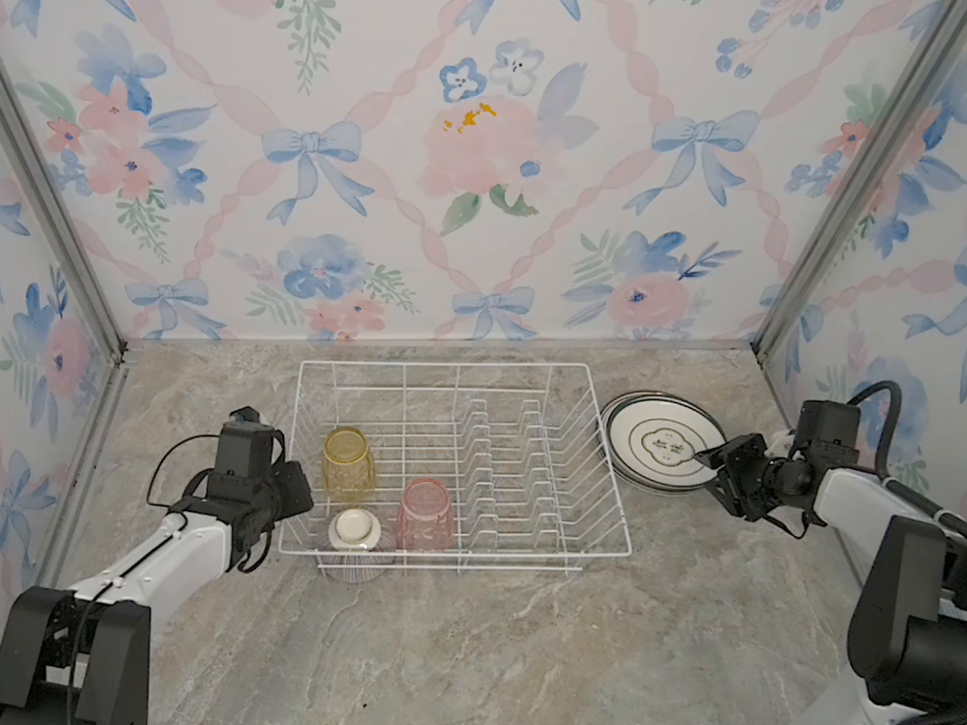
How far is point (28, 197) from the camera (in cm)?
99.0
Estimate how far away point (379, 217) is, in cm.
106.5
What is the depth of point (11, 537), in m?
0.952
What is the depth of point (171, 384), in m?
1.175
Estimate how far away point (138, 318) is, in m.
1.220
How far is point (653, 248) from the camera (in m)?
1.113
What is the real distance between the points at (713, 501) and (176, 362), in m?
0.914
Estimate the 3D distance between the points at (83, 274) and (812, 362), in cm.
122.6
